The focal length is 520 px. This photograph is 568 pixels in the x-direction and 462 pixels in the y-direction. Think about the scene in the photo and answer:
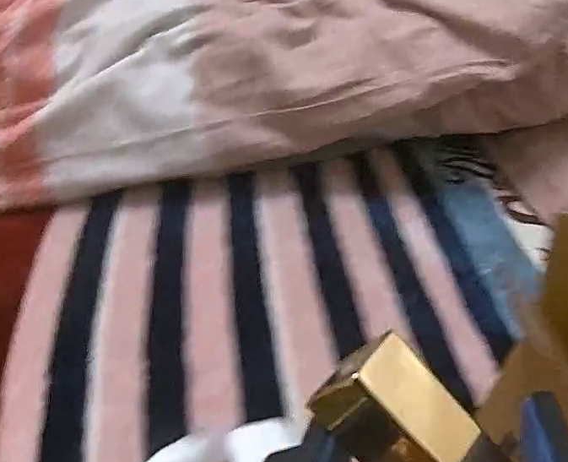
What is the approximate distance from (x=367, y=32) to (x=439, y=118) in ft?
0.453

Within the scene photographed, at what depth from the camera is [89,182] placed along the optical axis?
1.519 ft

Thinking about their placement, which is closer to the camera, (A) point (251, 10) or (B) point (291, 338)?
(B) point (291, 338)

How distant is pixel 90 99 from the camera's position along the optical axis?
45.0cm

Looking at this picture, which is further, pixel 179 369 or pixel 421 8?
pixel 421 8

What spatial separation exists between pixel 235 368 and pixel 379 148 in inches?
14.89

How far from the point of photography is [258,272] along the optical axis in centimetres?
43.3

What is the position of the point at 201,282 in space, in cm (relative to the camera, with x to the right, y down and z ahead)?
(-6.8, 4.0, 41.5)

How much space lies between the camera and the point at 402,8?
0.523 m

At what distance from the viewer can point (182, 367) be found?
1.137 ft

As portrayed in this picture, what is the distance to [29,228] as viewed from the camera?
17.22 inches

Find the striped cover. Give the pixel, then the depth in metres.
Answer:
[18, 376], 0.317 metres

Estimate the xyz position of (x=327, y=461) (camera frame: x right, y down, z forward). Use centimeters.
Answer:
(0.7, 4.7, 9.9)

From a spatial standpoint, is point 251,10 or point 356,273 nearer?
point 356,273

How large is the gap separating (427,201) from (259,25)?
261mm

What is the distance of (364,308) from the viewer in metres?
0.410

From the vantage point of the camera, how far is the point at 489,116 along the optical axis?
1.862 ft

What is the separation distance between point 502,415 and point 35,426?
0.972 ft

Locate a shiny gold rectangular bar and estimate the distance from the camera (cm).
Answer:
(431, 443), 10.3 cm
